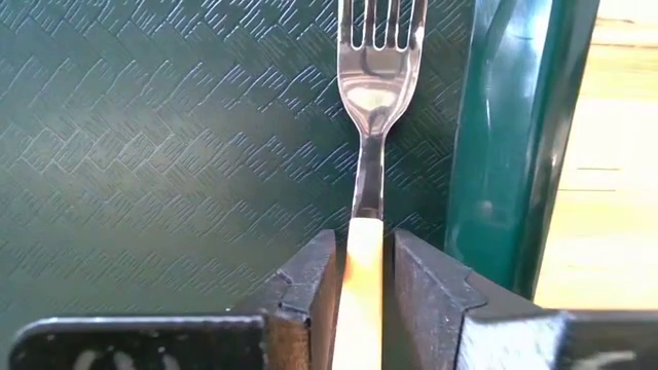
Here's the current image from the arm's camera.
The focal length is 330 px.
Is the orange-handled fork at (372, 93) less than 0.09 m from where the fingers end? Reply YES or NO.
YES
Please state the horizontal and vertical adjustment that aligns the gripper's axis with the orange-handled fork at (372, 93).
right by 0.001 m / up by 0.047 m
